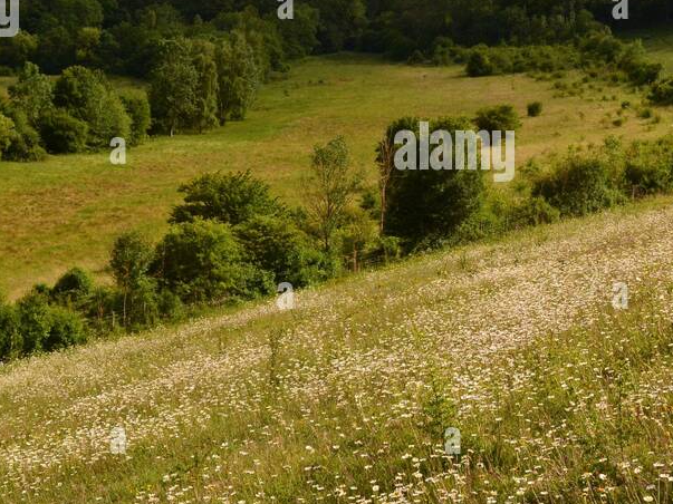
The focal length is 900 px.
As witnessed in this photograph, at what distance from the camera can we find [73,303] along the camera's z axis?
160 feet

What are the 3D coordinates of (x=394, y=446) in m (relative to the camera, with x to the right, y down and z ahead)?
(0.67, 2.19, 10.31)

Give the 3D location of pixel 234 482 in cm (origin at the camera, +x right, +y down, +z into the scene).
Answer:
(-113, 264, 1079)

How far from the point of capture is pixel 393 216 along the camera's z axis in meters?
51.8

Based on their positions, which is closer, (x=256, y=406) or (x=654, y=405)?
(x=654, y=405)

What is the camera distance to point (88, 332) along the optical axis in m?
44.0

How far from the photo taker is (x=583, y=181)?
48.4 metres

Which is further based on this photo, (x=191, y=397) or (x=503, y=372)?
(x=191, y=397)

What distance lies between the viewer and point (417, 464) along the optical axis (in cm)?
932

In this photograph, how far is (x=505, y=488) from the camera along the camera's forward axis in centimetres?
810

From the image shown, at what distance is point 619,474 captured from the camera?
7.83 metres

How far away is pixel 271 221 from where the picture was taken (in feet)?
164

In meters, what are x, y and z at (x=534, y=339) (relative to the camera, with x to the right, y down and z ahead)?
(3.03, 1.35, 13.64)

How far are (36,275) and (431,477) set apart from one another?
61.7 m

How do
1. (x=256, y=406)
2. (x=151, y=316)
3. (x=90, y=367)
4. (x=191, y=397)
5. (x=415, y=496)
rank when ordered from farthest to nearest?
(x=151, y=316)
(x=90, y=367)
(x=191, y=397)
(x=256, y=406)
(x=415, y=496)

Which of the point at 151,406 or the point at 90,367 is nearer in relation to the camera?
the point at 151,406

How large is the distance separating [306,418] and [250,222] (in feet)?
124

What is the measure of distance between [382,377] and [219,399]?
378 cm

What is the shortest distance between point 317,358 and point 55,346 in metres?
29.0

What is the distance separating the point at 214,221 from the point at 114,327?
29.5ft

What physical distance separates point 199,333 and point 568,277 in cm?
1422

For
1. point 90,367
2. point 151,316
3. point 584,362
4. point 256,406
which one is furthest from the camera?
point 151,316

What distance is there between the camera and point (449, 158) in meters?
50.2
